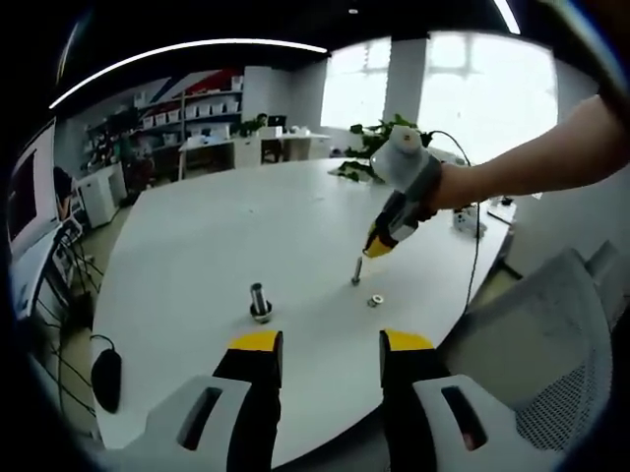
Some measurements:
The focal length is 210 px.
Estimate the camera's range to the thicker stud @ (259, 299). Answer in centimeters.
27.3 cm.

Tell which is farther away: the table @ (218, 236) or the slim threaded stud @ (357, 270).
The table.

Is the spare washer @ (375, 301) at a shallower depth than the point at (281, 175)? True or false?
True.

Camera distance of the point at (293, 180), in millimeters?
899 mm.

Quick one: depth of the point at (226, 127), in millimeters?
2525 mm.

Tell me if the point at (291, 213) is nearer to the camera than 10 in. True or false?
False.

